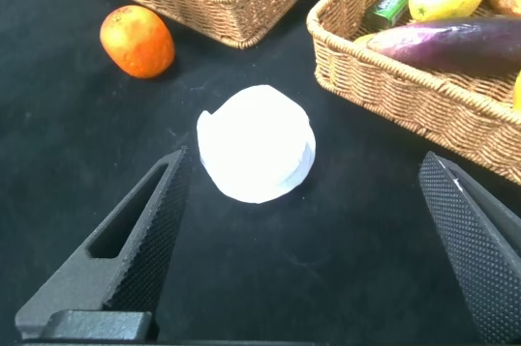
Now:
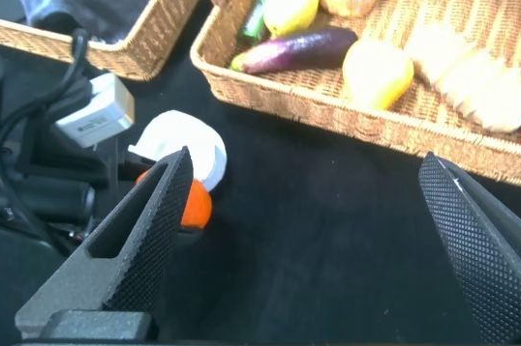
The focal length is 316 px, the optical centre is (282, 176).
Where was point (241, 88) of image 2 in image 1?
[362, 73]
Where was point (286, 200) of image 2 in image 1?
[384, 238]
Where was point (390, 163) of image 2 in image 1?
out of view
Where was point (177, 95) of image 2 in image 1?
[274, 70]
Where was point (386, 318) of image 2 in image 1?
out of view
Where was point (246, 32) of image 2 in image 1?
[378, 12]
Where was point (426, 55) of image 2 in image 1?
out of view
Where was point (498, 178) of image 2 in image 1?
out of view
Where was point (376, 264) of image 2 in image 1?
out of view
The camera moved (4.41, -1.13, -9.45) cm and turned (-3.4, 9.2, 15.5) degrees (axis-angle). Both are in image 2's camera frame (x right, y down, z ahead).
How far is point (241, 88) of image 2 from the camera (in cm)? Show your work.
Same point in image 1: (362, 73)
Lens distortion: small
With the camera's turn undone = (362, 73) rotated by (3.4, -9.2, -15.5) degrees = (279, 43)
Shift in y = 43 − 88 = -45 px
Pixels from centre = 43 − 176 = -133 px
Depth = (focal length × move down − pixels from centre × move ahead) ÷ shift = (316 × (-1.13) − (-133) × (-9.45)) ÷ (-45) = (-357.08 − 1256.85) ÷ (-45) = -1613.93 ÷ (-45) = 35.9 cm
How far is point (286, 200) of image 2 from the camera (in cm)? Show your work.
Same point in image 1: (384, 238)
Lens distortion: small
With the camera's turn undone = (384, 238) rotated by (3.4, -9.2, -15.5) degrees = (340, 195)
Shift in x = 340 − 286 = 54 px
Pixels from centre = 340 − 282 = 58 px
Depth = (focal length × move right − pixels from centre × move ahead) ÷ shift = (316 × 4.41 − 58 × (-9.45)) ÷ 54 = (1393.56 − (-548.1)) ÷ 54 = 1941.66 ÷ 54 = 36.0 cm
